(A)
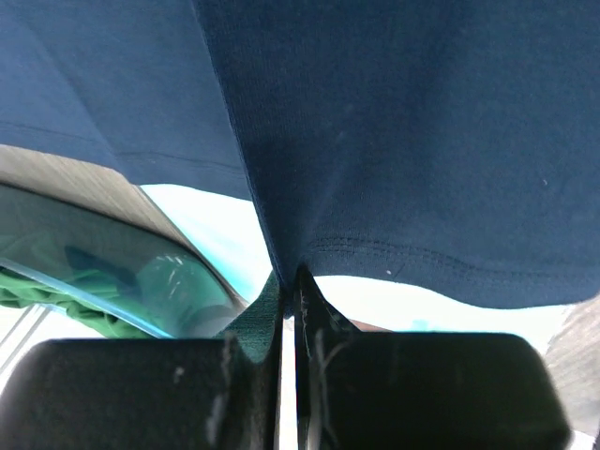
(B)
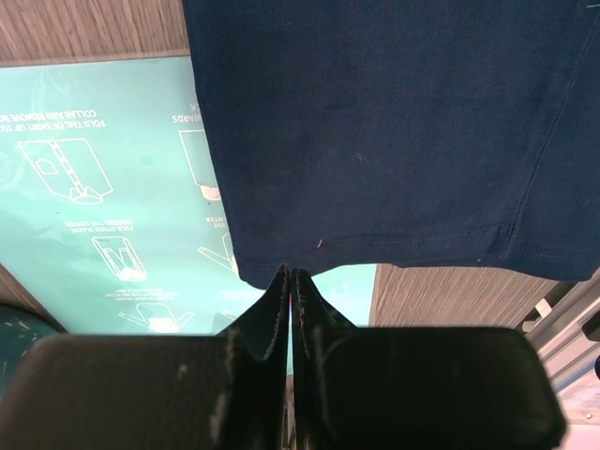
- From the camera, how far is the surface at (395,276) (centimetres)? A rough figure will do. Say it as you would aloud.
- twenty-five centimetres
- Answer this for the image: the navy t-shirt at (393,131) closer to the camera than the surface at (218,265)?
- yes
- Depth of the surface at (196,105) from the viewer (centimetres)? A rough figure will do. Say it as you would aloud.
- seventeen centimetres
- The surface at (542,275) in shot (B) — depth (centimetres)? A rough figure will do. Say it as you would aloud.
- twenty-two centimetres
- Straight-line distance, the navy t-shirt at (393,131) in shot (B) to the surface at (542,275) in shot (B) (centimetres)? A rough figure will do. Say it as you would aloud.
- fourteen centimetres
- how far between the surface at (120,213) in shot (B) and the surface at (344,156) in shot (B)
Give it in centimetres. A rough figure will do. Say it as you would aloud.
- thirteen centimetres
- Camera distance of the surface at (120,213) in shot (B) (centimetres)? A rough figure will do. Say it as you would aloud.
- twenty-one centimetres
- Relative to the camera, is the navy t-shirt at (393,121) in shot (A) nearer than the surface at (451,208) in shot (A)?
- yes
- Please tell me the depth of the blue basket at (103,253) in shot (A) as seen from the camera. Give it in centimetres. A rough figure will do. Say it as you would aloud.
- twenty-nine centimetres
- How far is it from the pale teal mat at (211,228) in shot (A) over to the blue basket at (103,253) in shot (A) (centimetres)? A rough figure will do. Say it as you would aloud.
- ten centimetres
